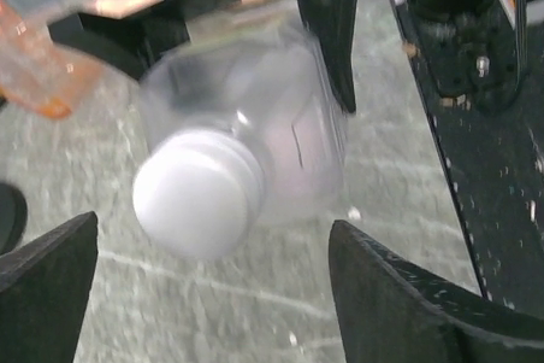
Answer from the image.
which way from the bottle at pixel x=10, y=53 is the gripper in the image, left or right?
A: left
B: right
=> B
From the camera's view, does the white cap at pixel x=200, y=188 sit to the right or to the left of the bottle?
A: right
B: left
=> A
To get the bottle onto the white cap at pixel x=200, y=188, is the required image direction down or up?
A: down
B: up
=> A
